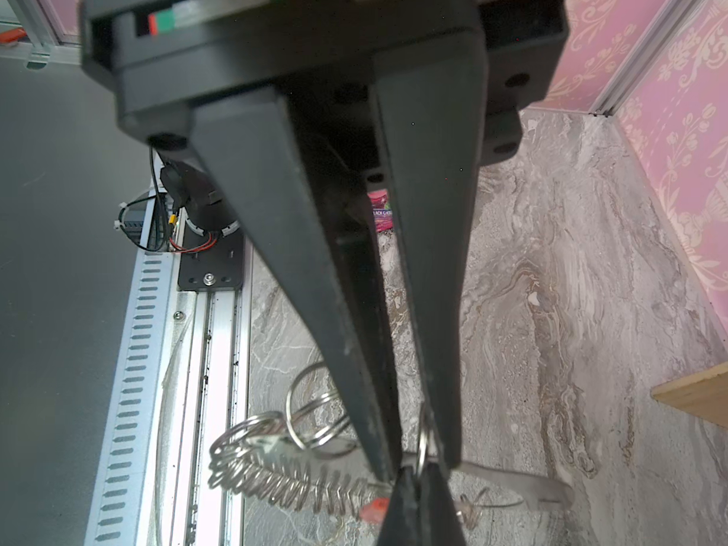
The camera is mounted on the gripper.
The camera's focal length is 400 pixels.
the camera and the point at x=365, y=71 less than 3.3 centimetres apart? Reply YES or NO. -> NO
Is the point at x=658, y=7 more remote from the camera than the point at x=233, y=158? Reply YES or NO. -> YES
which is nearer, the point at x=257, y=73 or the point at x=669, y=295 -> The point at x=257, y=73
